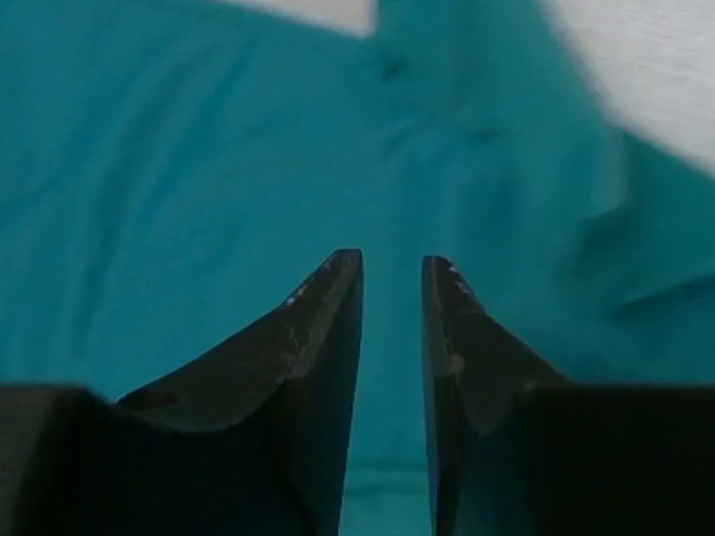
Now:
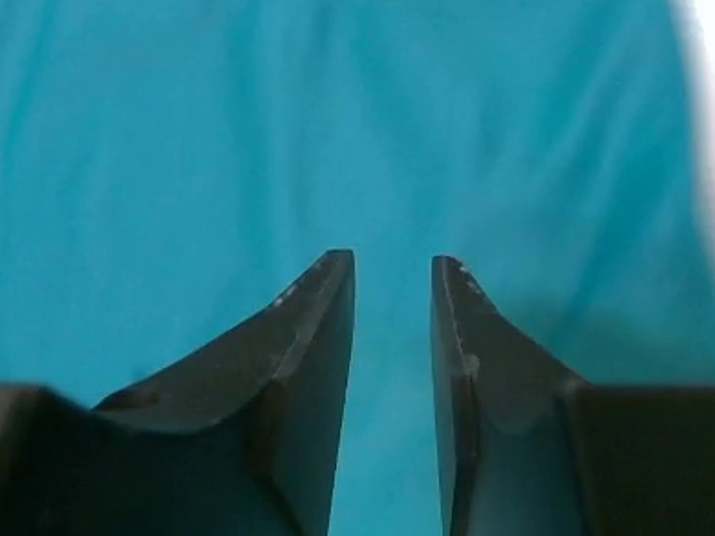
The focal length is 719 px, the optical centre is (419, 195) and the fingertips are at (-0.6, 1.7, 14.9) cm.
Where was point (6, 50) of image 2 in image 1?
[164, 126]
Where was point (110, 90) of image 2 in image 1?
[271, 190]
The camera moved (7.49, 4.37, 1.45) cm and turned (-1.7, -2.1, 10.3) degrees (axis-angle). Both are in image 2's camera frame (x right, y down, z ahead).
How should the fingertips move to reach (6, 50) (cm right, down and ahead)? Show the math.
Match in image 1: (164, 126)
Lens distortion: small
Corrected for the turn = (164, 126) rotated by (1.7, 2.1, -10.3) degrees = (183, 149)
Parallax in x = 183 − 6 = 177 px
Pixels from centre = 183 − 419 = -236 px
Depth = (focal length × move right − pixels from centre × move ahead) / parallax = (719 × 7.49 − (-236) × 1.45) / 177 = (5385.31 − (-342.2)) / 177 = 5727.51 / 177 = 32.4 cm
Right of the camera ≈ -18.9 cm
Down from the camera ≈ -6.6 cm
From the fingertips = (right, down, depth) − fingertips = (-18.9, -6.6, 32.4) − (-0.6, 1.7, 14.9) = (-18.3, -8.3, 17.5) cm
Between the fingers? no
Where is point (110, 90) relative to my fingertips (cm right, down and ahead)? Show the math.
Match in image 1: (271, 190)
Lens distortion: small
Corrected for the turn = (271, 190) rotated by (1.7, 2.1, -10.3) degrees = (298, 193)
Parallax in x = 298 − 110 = 188 px
Pixels from centre = 298 − 419 = -121 px
Depth = (focal length × move right − pixels from centre × move ahead) / parallax = (719 × 7.49 − (-121) × 1.45) / 188 = (5385.31 − (-175.45)) / 188 = 5560.76 / 188 = 29.6 cm
Right of the camera = (x − centre x) × depth / focal length = (110 − 419) × 29.6 / 719 = -12.7 cm
Down from the camera = (y − centre y) × depth / focal length = (90 − 195) × 29.6 / 719 = -4.3 cm
From the fingertips = (right, down, depth) − fingertips = (-12.7, -4.3, 29.6) − (-0.6, 1.7, 14.9) = (-12.1, -6.0, 14.7) cm
Between the fingers? no
